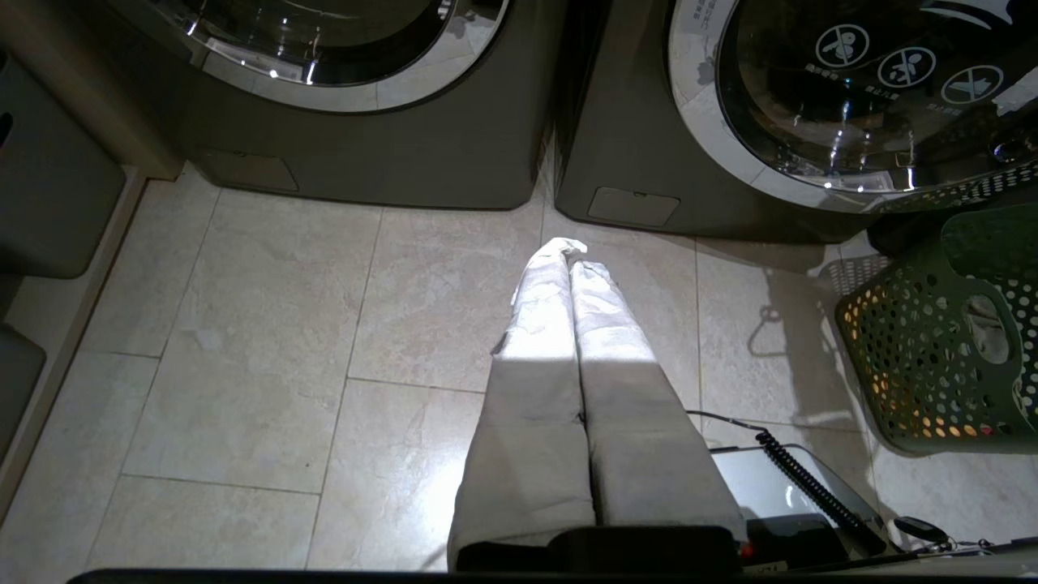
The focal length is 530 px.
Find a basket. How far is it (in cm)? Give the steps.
Position in the image: (932, 357)
Opposite edges: (936, 230), (936, 452)
Span in pixels = 452 − 230 = 222 px
Actual span ≈ 38.5 cm
Distance from the camera = focal length × actual span / span in pixels = 530 × 38.5 / 222 = 91.9 cm
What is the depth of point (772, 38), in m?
0.672
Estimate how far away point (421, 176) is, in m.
1.031
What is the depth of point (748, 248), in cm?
117.4
